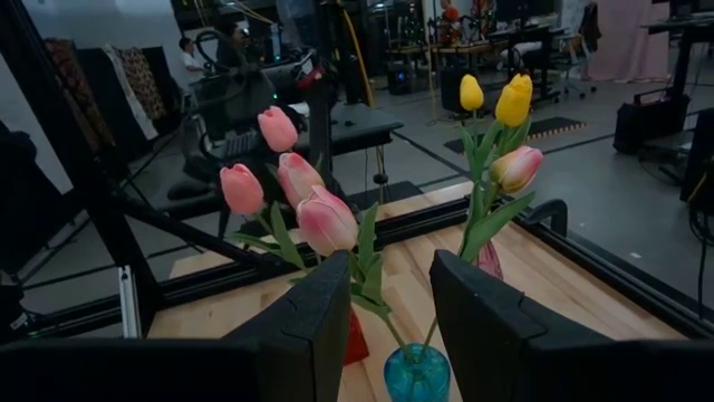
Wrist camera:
The segment joining the surface at column 576, row 87 and the surface at column 550, row 144 has a length of 2.08 metres.
The segment joining the surface at column 416, row 359 and the surface at column 86, row 292 has a length of 2.71 metres.
The segment joining the surface at column 453, row 35 and the surface at column 696, row 220 has a length of 3.90 metres.
Along the camera's viewing axis, the surface at column 696, row 220 is 1.95 metres out.
Relative to the surface at column 416, row 359, the surface at column 576, row 87 is further back by 4.39 metres.
Comparing how far the surface at column 86, row 292 and the surface at column 329, row 327 are from the camera, the farther is the surface at column 86, row 292.
The surface at column 453, row 35 is at a depth of 4.97 metres.
From the viewpoint of this photo, the surface at column 550, row 144 is 3.30 metres away.
